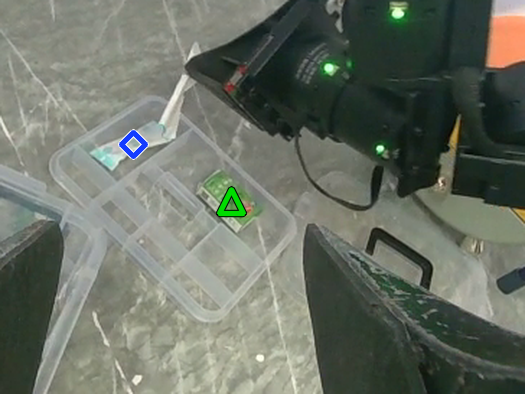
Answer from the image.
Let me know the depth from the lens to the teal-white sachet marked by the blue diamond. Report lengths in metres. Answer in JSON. {"estimate_m": 0.568}
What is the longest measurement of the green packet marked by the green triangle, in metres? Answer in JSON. {"estimate_m": 0.063}
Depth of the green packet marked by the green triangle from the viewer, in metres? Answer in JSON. {"estimate_m": 0.572}
